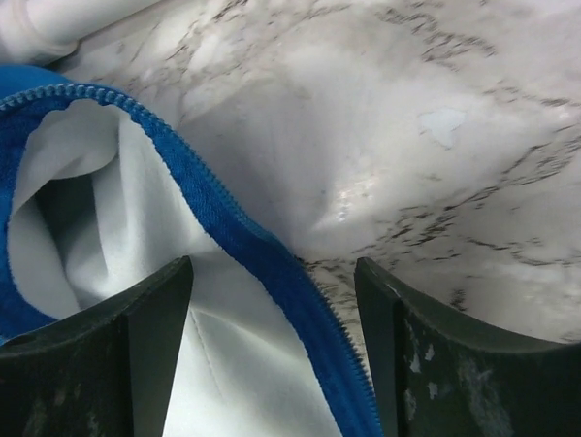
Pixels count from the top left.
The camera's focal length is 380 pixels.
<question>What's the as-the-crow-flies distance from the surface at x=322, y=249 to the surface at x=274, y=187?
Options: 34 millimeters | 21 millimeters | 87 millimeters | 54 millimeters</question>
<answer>34 millimeters</answer>
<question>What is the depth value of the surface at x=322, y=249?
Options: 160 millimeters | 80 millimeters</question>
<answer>160 millimeters</answer>
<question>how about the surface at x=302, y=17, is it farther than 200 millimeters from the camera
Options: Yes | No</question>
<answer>No</answer>
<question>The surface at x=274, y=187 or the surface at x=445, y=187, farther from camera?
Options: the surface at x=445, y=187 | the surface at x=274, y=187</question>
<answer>the surface at x=274, y=187</answer>
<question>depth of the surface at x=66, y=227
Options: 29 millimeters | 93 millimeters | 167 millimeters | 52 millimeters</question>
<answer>167 millimeters</answer>
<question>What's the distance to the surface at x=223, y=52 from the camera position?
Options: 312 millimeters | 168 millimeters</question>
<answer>168 millimeters</answer>
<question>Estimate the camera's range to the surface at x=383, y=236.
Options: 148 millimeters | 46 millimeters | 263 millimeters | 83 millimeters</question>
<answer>148 millimeters</answer>
